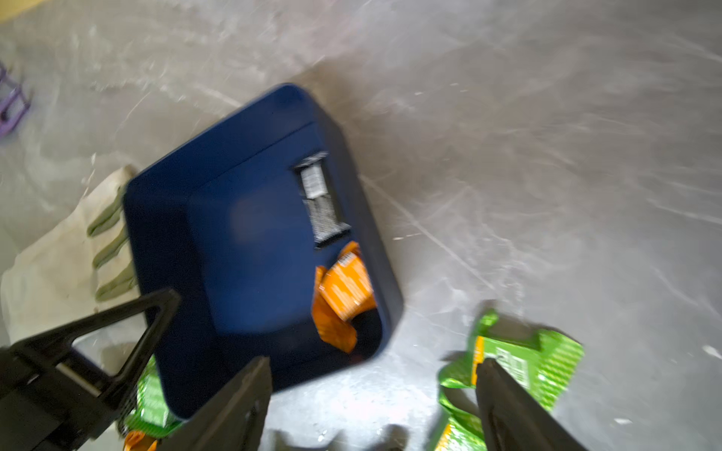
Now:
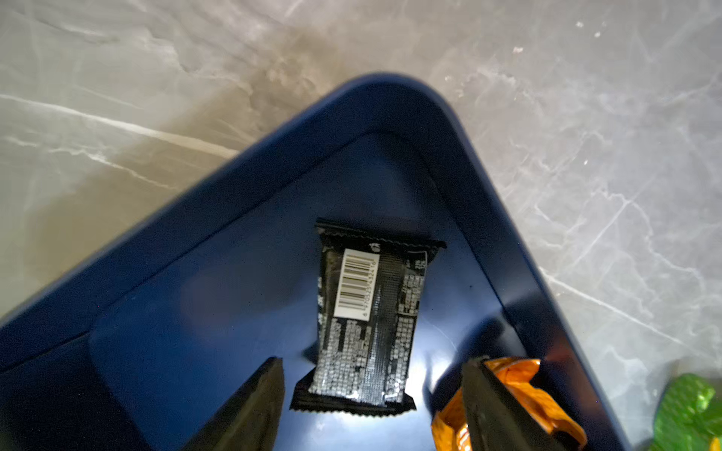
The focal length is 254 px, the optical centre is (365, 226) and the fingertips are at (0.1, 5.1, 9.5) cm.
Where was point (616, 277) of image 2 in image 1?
[456, 233]
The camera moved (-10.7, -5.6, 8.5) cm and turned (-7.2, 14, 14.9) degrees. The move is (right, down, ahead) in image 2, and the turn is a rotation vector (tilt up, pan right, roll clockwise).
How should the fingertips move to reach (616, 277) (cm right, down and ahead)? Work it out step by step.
Same point in image 1: (456, 233)
Lens distortion: small
Without the rotation = (456, 233) rotated by (7.2, -14, -14.9) degrees = (386, 187)
Disparity in x = 386 - 616 = -230 px
Pixels from centre = 386 - 365 = 21 px
Depth = (focal length × move right - pixels from centre × move ahead) / disparity = (254 × (-10.7) - 21 × 8.5) / (-230) = (-2717.8 - 178.5) / (-230) = -2896.3 / (-230) = 12.6 cm
Right of the camera = (x - centre x) × depth / focal length = (616 - 365) × 12.6 / 254 = 12.5 cm
Down from the camera = (y - centre y) × depth / focal length = (277 - 226) × 12.6 / 254 = 2.5 cm
From the fingertips = (right, down, depth) - fingertips = (12.5, 2.5, 12.6) - (0.1, 5.1, 9.5) = (12.4, -2.6, 3.1) cm
Between the fingers? no
